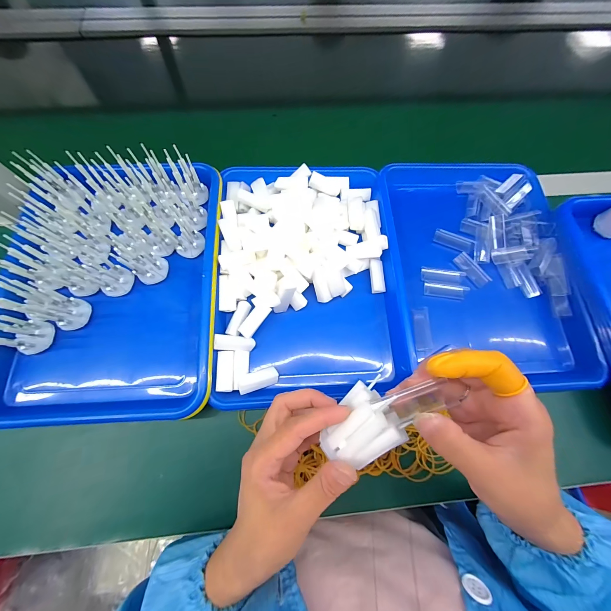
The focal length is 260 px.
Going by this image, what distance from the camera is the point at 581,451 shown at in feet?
1.09

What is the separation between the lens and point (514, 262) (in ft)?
1.22

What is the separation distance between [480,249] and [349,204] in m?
0.20

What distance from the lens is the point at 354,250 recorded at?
360 mm

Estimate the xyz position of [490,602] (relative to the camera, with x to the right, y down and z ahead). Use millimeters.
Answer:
(138, 222, 198)

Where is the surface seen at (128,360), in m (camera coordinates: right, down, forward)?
(-0.213, 0.066, 0.318)

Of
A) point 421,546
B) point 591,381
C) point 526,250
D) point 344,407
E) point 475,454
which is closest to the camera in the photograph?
point 475,454

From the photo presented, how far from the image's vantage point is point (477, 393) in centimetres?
18.6

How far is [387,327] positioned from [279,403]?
7.46 inches

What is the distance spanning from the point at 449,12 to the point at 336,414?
2.59 m

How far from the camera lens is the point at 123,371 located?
1.026 feet

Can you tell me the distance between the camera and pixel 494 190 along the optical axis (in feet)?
1.28

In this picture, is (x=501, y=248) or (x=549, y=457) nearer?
(x=549, y=457)

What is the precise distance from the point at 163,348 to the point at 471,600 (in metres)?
0.36

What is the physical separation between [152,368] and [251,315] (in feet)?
0.43

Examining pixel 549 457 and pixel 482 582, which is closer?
pixel 549 457

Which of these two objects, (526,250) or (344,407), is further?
(526,250)

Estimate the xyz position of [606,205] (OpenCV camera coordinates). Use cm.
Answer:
(42.5, -14.1, 37.3)

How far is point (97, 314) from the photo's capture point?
33.0 cm

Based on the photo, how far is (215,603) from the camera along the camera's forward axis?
0.19 meters

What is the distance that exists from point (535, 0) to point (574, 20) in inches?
9.40

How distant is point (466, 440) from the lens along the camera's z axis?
16.2cm

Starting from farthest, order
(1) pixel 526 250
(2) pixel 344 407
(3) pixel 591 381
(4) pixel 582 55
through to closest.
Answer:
(4) pixel 582 55
(1) pixel 526 250
(3) pixel 591 381
(2) pixel 344 407
